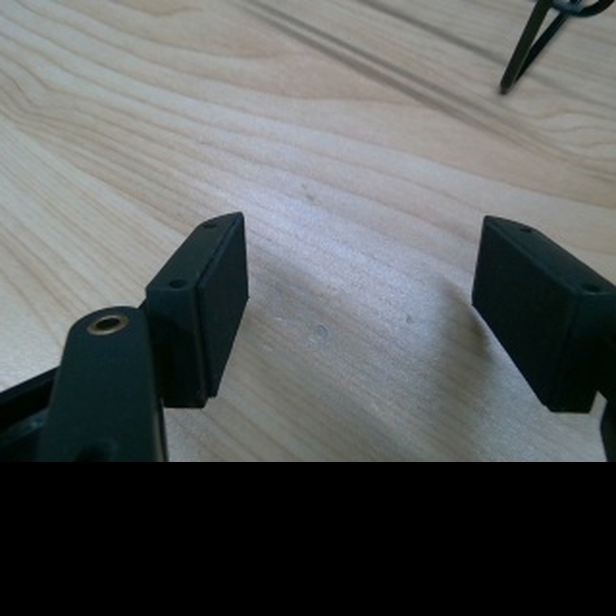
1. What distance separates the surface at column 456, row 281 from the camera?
Relative to the camera, the surface at column 456, row 281 sits at a depth of 0.113 meters.
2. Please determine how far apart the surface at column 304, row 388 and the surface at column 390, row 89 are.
The Euclidean distance from the surface at column 304, row 388 to the surface at column 390, row 89 measures 0.106 meters.
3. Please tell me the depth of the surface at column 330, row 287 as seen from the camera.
From the lens, the surface at column 330, row 287 is about 0.114 meters away.
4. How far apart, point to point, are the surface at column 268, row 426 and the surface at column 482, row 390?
The Euclidean distance from the surface at column 268, row 426 to the surface at column 482, row 390 measures 0.052 meters.
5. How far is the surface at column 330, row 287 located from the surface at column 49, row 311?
Taking depth into account, the surface at column 330, row 287 and the surface at column 49, row 311 are 0.076 meters apart.
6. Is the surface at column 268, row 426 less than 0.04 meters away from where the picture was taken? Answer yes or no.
no
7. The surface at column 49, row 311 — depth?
The surface at column 49, row 311 lies at roughly 0.115 meters from the camera.
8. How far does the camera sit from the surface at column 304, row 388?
In this image, the depth of the surface at column 304, row 388 is roughly 0.101 meters.
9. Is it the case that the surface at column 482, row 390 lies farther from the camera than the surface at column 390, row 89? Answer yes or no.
no
